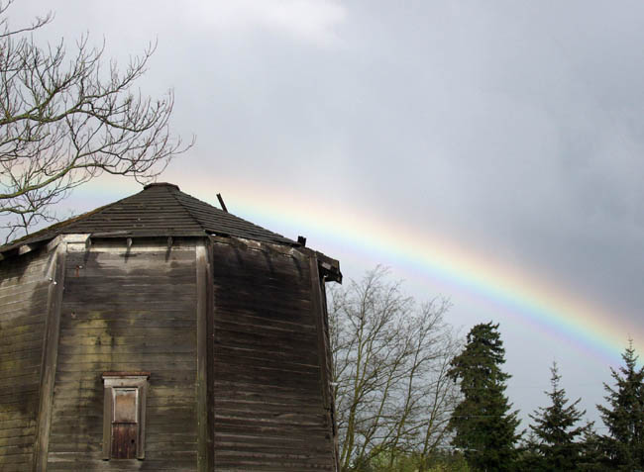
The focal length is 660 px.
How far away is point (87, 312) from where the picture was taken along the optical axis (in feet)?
46.0

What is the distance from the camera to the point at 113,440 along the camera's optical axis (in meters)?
12.8

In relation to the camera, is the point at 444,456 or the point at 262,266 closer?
the point at 262,266

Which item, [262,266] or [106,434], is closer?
[106,434]

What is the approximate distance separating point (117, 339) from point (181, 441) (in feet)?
8.29

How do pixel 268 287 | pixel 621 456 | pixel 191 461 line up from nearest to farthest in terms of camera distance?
pixel 191 461 < pixel 268 287 < pixel 621 456

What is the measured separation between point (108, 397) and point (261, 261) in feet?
14.8

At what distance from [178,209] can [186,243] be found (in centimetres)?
217

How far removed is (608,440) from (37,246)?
26.9 m

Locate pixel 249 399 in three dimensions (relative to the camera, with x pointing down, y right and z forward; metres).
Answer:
(3.40, -1.52, 13.82)

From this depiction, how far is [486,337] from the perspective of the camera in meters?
41.2

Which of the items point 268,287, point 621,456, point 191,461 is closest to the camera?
point 191,461

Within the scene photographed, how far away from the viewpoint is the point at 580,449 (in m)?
33.2

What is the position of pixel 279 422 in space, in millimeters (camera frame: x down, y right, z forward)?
(3916, -885, 13961)

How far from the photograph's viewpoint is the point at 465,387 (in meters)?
38.7

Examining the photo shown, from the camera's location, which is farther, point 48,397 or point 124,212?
point 124,212

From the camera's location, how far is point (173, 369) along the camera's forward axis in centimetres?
1355

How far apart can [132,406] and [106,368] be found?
970mm

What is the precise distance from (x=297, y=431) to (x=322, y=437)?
60 centimetres

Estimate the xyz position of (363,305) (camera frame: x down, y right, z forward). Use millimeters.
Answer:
(3358, 1991, 32156)

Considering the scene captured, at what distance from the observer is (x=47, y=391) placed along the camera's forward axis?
13195mm

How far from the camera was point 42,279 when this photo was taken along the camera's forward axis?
14.6 meters

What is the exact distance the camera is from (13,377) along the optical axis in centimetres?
1396
